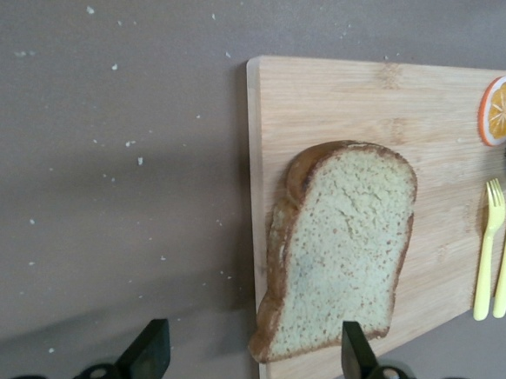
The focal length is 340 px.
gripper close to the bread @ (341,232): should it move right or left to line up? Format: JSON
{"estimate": "right"}
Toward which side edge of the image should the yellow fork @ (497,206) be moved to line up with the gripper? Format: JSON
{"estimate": "left"}
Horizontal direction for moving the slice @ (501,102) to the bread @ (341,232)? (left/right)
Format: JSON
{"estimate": "left"}
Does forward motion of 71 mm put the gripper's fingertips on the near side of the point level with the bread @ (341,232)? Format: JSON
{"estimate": false}
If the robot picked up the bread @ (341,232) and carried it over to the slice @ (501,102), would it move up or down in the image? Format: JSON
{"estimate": "up"}
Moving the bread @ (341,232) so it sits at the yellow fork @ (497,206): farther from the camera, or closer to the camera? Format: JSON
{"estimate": "farther"}
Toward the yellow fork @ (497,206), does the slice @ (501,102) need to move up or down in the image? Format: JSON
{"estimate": "down"}
